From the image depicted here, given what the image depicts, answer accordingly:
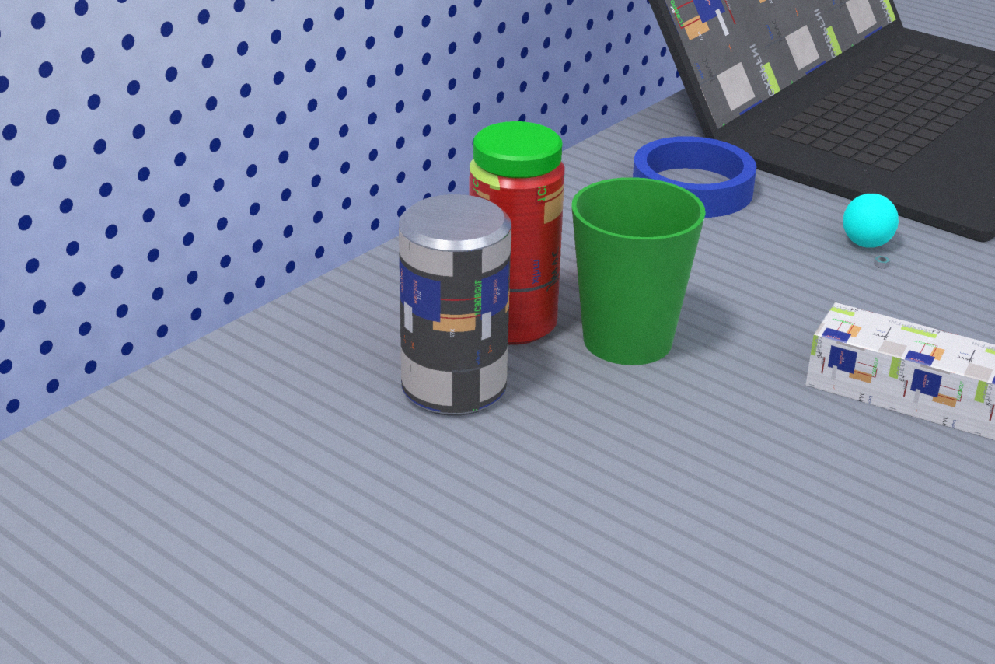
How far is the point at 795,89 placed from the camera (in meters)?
1.31

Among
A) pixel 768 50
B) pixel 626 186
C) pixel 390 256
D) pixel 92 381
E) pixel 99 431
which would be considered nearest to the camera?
pixel 99 431

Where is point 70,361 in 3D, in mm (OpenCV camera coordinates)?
(-334, 23, 1159)

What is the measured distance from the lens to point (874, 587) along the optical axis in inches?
30.88

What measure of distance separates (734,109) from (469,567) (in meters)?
0.59

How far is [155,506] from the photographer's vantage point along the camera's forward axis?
2.719 ft

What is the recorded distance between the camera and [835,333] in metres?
0.92

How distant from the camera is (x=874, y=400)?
92.4 centimetres

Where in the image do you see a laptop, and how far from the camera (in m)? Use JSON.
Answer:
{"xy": [845, 101], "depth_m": 1.299}

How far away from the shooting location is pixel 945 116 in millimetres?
1274

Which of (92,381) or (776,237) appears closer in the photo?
(776,237)

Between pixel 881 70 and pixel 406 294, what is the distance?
0.67m

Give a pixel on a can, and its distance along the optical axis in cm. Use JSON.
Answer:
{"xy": [454, 303], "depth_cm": 86.0}

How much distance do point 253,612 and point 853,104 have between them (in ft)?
2.52

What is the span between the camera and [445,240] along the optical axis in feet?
2.77

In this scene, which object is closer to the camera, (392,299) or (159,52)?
(392,299)

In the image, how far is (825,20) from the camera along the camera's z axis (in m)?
1.36

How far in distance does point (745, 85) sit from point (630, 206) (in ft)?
1.11

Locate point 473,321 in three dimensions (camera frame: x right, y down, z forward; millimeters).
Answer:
(-14, -6, 869)
